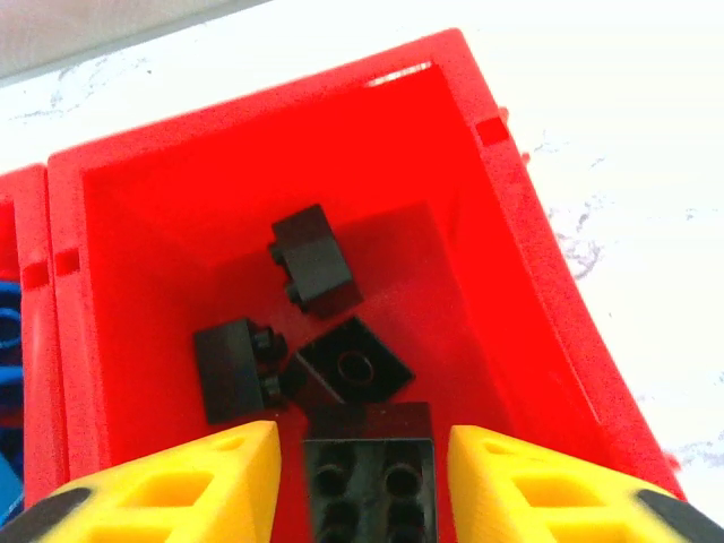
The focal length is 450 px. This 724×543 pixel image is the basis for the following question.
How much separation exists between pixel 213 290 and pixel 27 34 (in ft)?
0.643

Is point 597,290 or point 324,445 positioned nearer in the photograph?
point 324,445

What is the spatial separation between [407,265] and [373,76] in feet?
0.265

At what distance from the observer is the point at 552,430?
11.8cm

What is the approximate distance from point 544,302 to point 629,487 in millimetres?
40

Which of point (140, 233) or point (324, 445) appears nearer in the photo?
point (324, 445)

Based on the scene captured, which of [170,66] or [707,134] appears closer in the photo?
[707,134]

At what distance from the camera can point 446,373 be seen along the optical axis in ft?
0.547

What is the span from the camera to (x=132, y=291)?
0.412ft

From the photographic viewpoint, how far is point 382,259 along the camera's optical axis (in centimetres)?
18.3

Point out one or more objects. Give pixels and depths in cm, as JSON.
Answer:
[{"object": "black lego", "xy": [370, 476], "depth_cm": 8.3}]

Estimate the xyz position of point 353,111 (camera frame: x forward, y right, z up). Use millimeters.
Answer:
(125, -2, 46)

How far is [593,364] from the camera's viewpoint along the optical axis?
0.300 ft

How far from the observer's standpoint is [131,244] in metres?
0.132

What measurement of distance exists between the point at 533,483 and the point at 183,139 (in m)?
0.114

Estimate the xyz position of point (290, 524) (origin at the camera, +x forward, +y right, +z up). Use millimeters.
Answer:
(158, -26, -89)

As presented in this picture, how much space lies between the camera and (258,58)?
226 mm

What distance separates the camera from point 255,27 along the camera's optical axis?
0.233 meters
